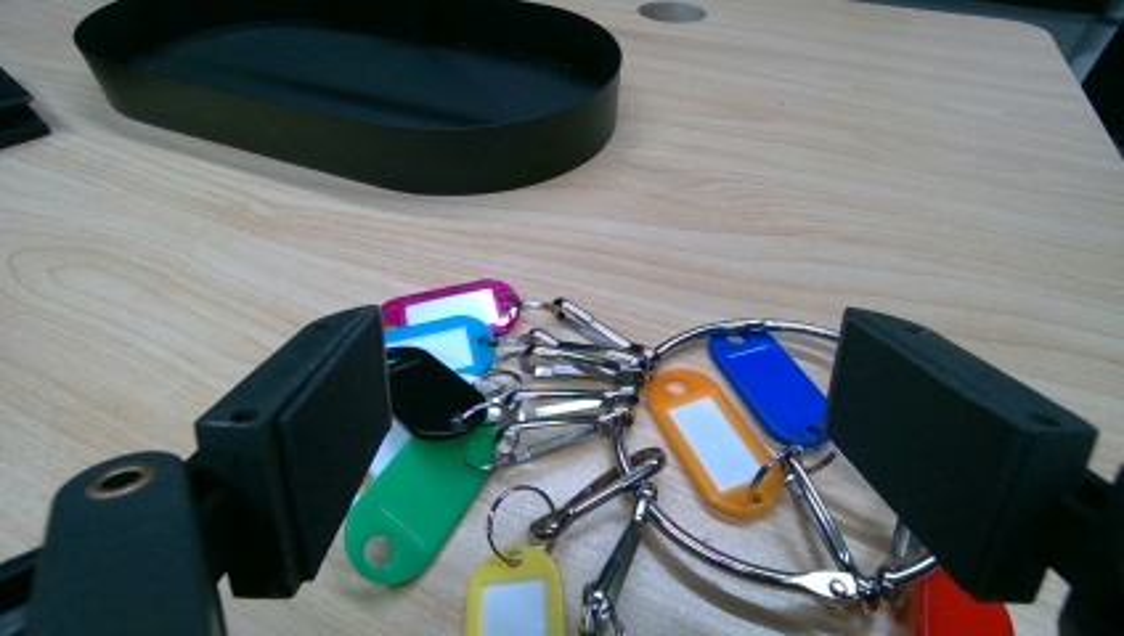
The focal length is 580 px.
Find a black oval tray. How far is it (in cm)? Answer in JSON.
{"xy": [398, 152], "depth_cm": 22.9}
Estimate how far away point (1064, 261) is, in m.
0.216
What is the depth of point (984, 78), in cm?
33.8
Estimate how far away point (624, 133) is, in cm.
28.2
